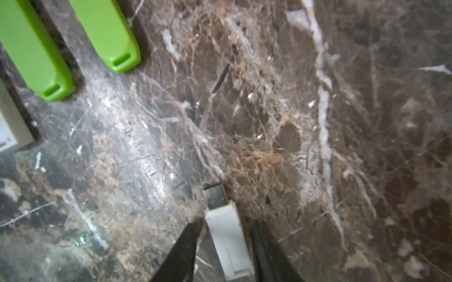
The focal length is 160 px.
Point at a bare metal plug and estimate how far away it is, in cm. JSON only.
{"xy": [214, 196], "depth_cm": 9.4}
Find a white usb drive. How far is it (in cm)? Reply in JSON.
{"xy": [227, 242], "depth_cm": 9.1}
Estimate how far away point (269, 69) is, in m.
0.086
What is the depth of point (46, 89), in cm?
8.2
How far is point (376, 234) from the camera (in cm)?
9.6
